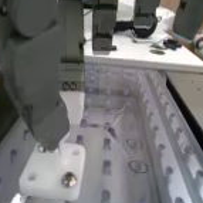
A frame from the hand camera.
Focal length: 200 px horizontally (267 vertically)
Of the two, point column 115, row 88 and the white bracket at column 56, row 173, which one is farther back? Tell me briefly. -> Point column 115, row 88 is further.
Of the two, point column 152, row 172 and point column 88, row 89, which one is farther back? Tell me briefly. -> Point column 88, row 89 is further.
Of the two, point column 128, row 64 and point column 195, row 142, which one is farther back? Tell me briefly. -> Point column 128, row 64 is further.
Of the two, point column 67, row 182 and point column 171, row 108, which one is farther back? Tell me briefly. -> Point column 171, row 108 is further.
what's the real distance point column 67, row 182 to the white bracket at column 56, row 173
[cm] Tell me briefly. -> About 1.1 cm.
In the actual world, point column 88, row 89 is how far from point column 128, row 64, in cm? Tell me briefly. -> That's roughly 39.4 cm.
